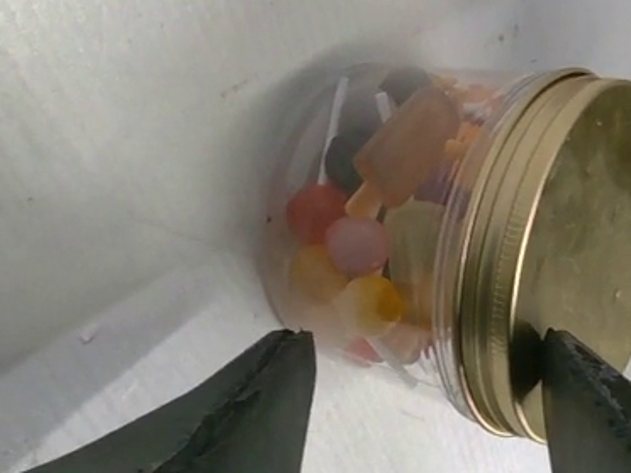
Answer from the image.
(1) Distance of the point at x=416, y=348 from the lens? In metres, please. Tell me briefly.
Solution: I'd say 0.153 meters.
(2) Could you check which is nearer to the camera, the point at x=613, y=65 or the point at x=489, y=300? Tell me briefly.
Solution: Looks like the point at x=489, y=300.
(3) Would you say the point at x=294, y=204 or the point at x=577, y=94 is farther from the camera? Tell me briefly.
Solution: The point at x=294, y=204, by depth.
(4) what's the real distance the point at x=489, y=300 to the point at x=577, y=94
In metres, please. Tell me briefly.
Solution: Roughly 0.045 meters.
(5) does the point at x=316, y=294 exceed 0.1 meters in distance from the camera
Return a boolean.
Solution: true
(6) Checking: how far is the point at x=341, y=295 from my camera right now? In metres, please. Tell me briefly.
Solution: Maybe 0.166 meters.
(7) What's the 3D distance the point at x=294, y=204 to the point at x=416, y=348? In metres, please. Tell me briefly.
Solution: They're about 0.043 meters apart.
